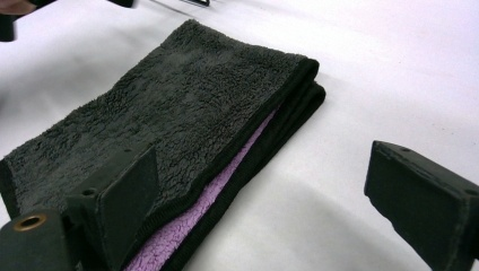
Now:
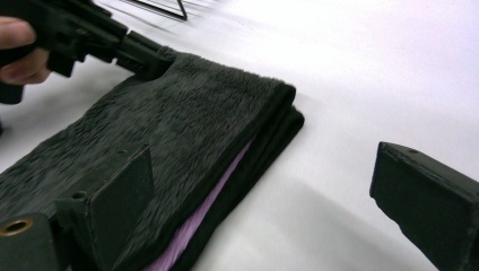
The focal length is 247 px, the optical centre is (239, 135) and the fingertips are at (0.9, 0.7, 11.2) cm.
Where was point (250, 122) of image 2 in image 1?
[274, 92]
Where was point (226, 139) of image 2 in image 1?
[251, 108]
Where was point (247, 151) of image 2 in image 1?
[273, 118]
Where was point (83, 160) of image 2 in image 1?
[113, 127]
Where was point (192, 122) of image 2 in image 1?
[219, 93]
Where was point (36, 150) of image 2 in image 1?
[71, 116]
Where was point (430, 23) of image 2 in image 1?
[453, 9]
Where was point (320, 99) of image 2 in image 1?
[340, 77]
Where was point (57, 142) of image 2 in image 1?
[88, 111]
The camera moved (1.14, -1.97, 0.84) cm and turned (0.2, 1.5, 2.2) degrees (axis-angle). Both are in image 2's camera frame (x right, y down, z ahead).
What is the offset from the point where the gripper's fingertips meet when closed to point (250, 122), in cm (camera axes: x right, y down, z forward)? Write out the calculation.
Match in image 1: (274, 92)
Lens distortion: small
With the camera's turn undone = (274, 92) rotated by (-0.2, -1.5, -2.2) degrees = (266, 92)
Parallax in y = 92 - 122 = -30 px
Pixels from centre = 92 - 135 = -43 px
Depth = (focal length · move down - pixels from centre · move ahead) / parallax = (247 · (-1.97) - (-43) · 0.84) / (-30) = (-486.59 - (-36.12)) / (-30) = -450.47 / (-30) = 15.0 cm
Right of the camera = (x - centre x) · depth / focal length = (250 - 239) · 15.0 / 247 = 0.7 cm
Down from the camera = (y - centre y) · depth / focal length = (122 - 135) · 15.0 / 247 = -0.8 cm
From the fingertips = (right, down, depth) - fingertips = (0.7, -0.8, 15.0) - (0.9, 0.7, 11.2) = (-0.2, -1.5, 3.8) cm
Is that point where the fingertips would close? no
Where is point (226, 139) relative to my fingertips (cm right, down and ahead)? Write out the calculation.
Match in image 1: (251, 108)
Lens distortion: small
With the camera's turn undone = (251, 108) rotated by (-0.2, -1.5, -2.2) degrees = (243, 109)
Parallax in y = 109 - 139 = -30 px
Pixels from centre = 109 - 135 = -26 px
Depth = (focal length · move down - pixels from centre · move ahead) / parallax = (247 · (-1.97) - (-26) · 0.84) / (-30) = (-486.59 - (-21.84)) / (-30) = -464.75 / (-30) = 15.5 cm
Right of the camera = (x - centre x) · depth / focal length = (226 - 239) · 15.5 / 247 = -0.8 cm
Down from the camera = (y - centre y) · depth / focal length = (139 - 135) · 15.5 / 247 = 0.3 cm
From the fingertips = (right, down, depth) - fingertips = (-0.8, 0.3, 15.5) - (0.9, 0.7, 11.2) = (-1.7, -0.4, 4.3) cm
Is that point where the fingertips would close? no
